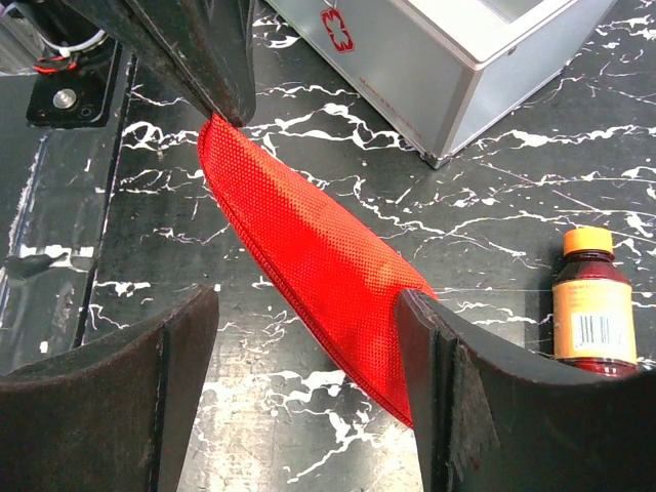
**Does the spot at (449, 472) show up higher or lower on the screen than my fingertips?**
The spot at (449, 472) is lower in the image.

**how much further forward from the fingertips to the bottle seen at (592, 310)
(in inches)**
Approx. 1.6 inches.

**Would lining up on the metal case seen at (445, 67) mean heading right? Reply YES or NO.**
YES

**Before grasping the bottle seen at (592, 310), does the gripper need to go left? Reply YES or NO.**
NO

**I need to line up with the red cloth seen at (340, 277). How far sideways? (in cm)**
Roughly 1.2 centimeters right for the red cloth seen at (340, 277).

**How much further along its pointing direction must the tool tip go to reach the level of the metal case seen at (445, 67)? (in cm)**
14.8 centimeters.

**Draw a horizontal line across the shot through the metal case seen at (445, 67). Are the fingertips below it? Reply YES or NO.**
YES.

